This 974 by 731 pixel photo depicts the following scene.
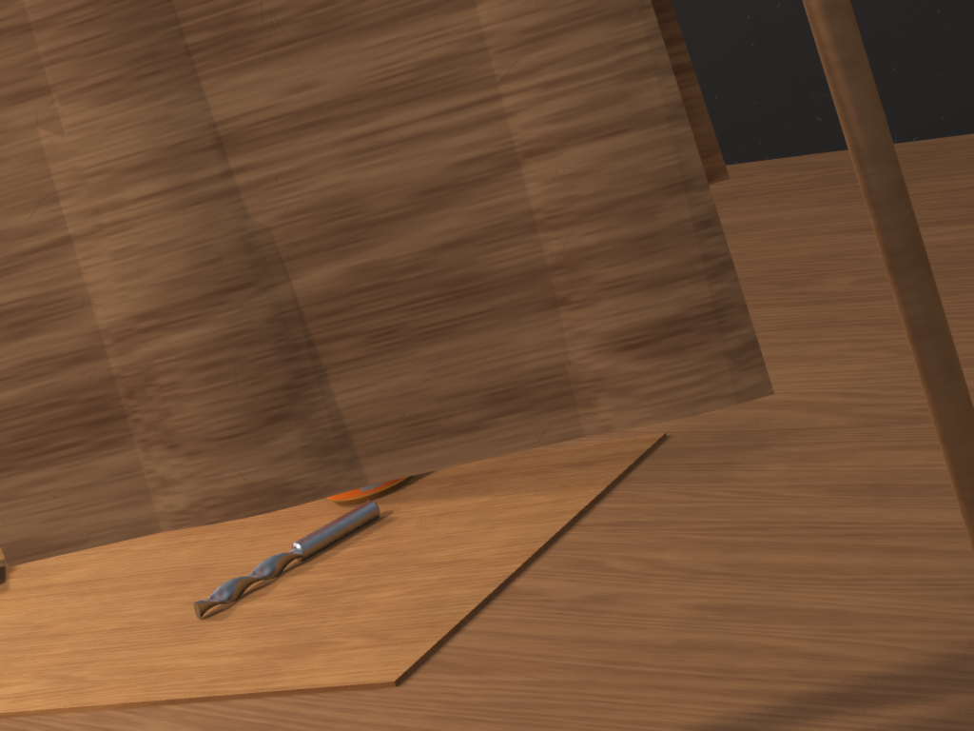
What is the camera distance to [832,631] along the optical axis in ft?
3.07

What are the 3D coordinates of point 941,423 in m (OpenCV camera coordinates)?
(0.137, 0.017, 0.747)

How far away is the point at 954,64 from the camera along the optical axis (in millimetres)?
1632

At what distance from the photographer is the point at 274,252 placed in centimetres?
78.7

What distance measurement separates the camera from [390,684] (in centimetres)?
103.5

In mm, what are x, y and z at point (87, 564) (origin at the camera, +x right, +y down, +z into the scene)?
(-219, 109, 1362)

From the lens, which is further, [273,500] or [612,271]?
[273,500]

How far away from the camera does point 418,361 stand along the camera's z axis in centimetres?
78.4

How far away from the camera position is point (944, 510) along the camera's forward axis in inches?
39.93

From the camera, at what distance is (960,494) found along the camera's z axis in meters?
0.75

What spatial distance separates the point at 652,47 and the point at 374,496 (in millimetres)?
598

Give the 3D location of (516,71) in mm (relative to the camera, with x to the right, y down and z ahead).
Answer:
(9, -88, 743)

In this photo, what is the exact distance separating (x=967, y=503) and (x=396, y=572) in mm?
460

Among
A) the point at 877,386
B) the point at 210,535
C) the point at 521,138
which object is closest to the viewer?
the point at 521,138

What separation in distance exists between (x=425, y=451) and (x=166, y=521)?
99 millimetres

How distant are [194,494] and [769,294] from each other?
666 millimetres

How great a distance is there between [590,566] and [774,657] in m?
0.18

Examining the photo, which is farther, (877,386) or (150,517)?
(877,386)

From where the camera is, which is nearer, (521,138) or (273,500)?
(521,138)

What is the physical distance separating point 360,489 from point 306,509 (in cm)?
4.3

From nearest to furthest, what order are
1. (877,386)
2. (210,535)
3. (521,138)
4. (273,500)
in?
(521,138), (273,500), (877,386), (210,535)

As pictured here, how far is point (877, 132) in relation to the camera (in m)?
0.72

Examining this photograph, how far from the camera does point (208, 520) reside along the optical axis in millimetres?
823
